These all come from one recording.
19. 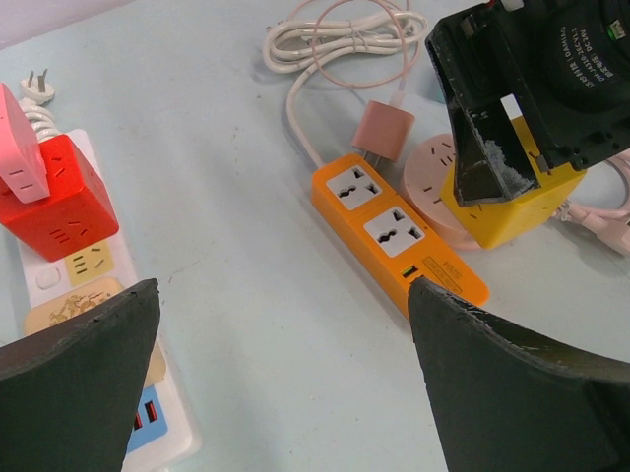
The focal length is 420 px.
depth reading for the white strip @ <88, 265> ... 12.1 in.
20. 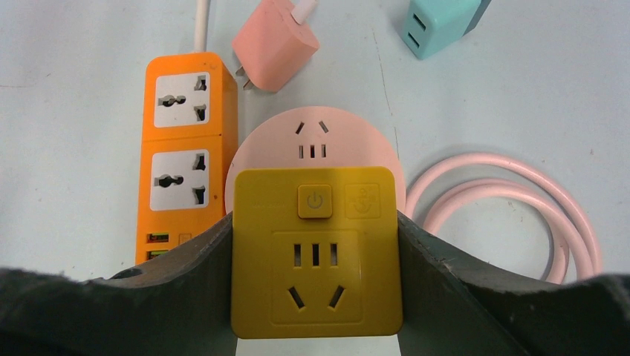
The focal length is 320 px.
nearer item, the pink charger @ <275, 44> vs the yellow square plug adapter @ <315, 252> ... The yellow square plug adapter.
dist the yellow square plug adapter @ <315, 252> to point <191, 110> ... 4.7 in.
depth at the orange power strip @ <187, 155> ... 6.9 in.
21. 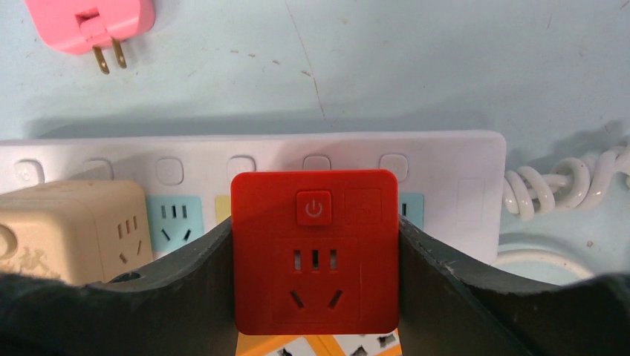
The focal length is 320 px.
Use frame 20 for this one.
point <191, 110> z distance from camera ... 7.1 in.
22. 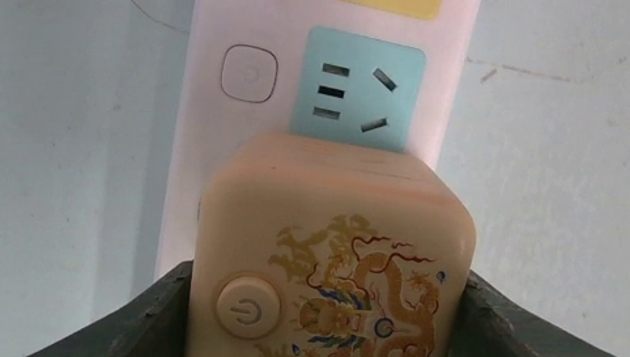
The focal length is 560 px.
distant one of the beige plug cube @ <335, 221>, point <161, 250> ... Point <161, 250>.
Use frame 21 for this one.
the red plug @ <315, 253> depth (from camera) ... 4.4 in.
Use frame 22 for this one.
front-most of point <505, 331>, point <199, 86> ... Point <505, 331>.
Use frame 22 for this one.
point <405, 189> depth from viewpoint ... 4.4 in.
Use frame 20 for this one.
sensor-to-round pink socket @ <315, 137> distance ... 6.8 in.
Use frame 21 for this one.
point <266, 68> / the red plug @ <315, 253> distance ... 5.1 in.
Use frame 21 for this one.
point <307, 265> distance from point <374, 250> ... 0.9 in.
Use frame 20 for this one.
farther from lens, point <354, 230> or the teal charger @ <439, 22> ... The teal charger @ <439, 22>.
